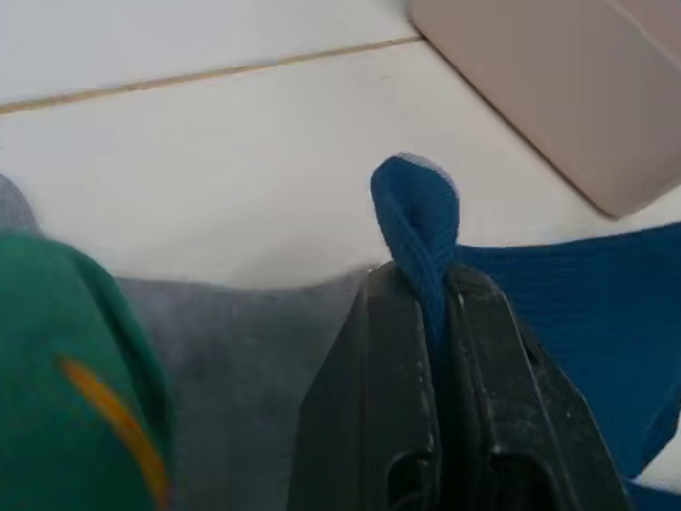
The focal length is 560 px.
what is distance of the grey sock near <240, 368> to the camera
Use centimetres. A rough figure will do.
17

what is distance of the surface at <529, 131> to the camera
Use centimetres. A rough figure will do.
37

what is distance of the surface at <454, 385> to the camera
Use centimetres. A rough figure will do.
7

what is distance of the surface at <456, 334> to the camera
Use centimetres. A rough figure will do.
7

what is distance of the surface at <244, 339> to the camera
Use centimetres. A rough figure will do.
17

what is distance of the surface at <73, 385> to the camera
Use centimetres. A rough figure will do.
12

